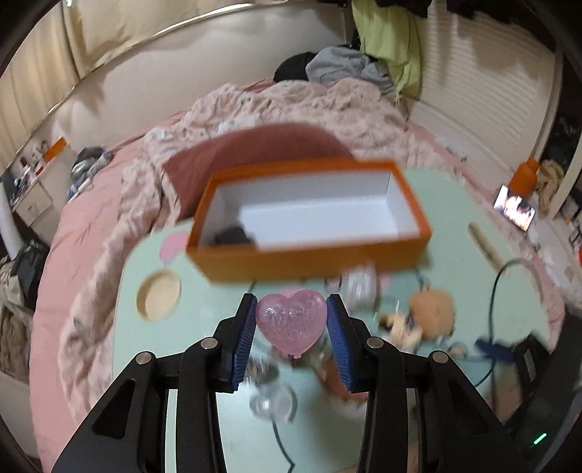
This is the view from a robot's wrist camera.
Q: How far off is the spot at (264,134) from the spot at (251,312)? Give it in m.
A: 0.321m
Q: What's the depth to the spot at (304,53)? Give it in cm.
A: 86.1cm
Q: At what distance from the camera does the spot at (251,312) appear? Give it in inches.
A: 4.2in
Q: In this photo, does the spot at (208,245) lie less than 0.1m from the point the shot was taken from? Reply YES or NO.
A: NO
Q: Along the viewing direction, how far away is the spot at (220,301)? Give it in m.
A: 0.239m
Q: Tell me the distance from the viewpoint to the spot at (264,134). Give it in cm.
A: 34.0cm
